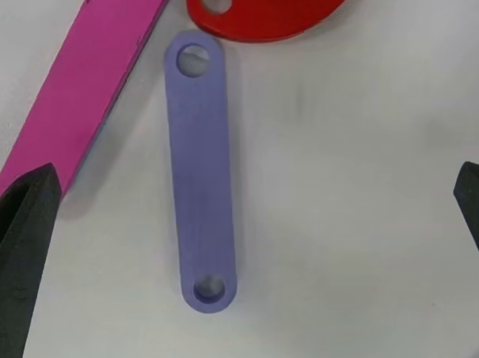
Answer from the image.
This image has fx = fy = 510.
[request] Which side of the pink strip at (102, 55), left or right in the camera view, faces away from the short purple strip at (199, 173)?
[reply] left
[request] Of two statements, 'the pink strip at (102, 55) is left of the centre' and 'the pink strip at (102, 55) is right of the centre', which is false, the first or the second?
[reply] the second
